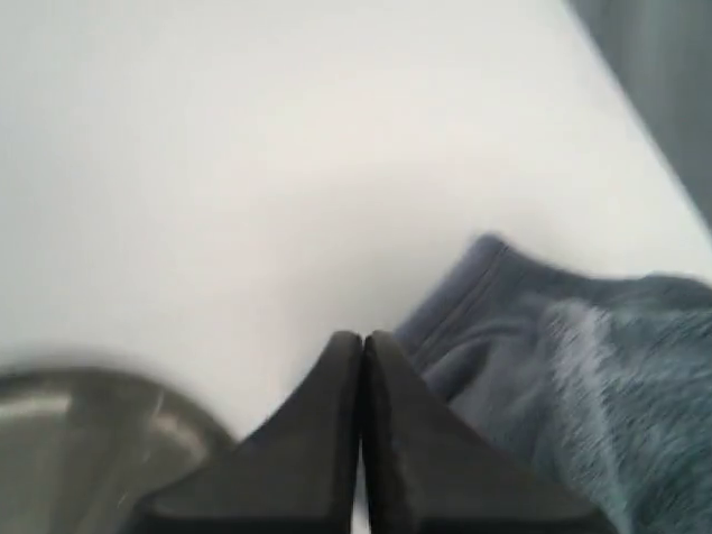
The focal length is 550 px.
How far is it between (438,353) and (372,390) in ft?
0.67

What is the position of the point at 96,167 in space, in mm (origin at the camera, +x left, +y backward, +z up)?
(163, -349, 63)

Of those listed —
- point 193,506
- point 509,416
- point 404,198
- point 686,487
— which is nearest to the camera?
point 193,506

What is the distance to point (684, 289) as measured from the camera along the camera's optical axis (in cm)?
19.4

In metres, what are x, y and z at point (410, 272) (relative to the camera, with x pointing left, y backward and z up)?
(-0.034, -0.343, -0.003)

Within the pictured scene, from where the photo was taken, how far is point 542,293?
307 mm

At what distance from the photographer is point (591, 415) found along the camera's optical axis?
0.18m

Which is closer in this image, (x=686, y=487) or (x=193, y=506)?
(x=193, y=506)

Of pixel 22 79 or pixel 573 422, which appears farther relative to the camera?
pixel 22 79

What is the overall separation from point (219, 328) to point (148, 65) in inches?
7.89

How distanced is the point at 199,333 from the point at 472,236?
0.18 m

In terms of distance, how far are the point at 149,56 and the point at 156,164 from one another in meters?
0.09

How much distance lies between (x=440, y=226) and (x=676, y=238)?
16.0 centimetres

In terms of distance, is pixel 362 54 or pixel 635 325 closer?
pixel 635 325

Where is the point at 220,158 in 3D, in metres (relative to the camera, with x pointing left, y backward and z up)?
(0.089, -0.361, 0.071)

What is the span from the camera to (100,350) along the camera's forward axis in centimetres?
30.2

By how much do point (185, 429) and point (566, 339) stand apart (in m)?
0.19

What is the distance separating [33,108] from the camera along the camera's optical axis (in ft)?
1.19

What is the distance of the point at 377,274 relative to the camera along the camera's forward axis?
34.0cm

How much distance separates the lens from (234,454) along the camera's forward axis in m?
0.07

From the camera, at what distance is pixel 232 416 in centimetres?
29.6

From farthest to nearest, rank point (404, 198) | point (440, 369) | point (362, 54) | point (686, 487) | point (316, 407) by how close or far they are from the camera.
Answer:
1. point (362, 54)
2. point (404, 198)
3. point (440, 369)
4. point (686, 487)
5. point (316, 407)

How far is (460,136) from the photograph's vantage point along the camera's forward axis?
38.7cm
